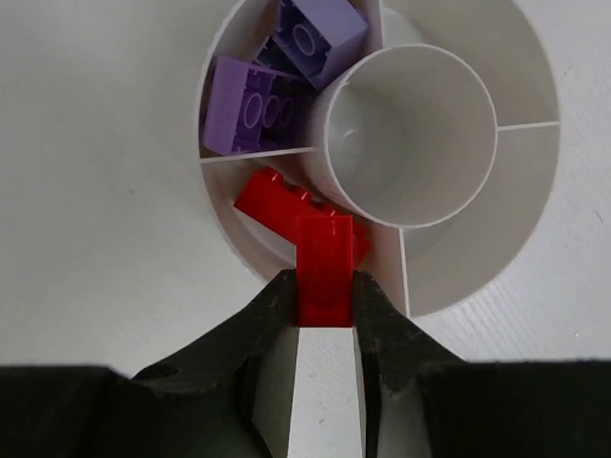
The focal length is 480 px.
> Judging by depth only, is point x=304, y=45 nearer to the viewer than point x=373, y=342?
no
> Please tell me whether point x=520, y=81 or point x=594, y=389 is farther from the camera.
point x=520, y=81
> What's the additional depth of point x=284, y=81 compared with point x=306, y=217? Answer in millimetres.
49
> depth of point x=455, y=76
Answer in millimetres.
163
